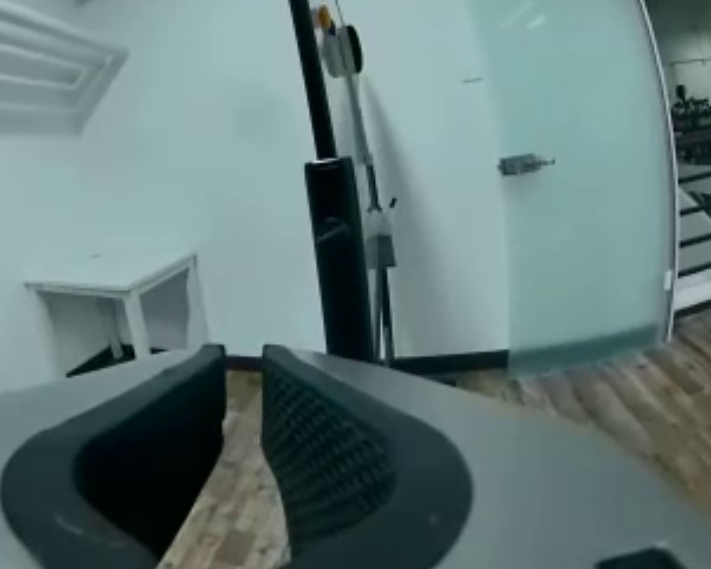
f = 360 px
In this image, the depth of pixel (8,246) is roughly 132.7 cm.
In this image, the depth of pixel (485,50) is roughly 145.0 cm.
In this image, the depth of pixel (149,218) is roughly 189.7 cm.
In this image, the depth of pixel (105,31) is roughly 148.7 cm.
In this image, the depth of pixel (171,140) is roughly 171.6 cm.
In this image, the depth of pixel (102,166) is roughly 180.2 cm.
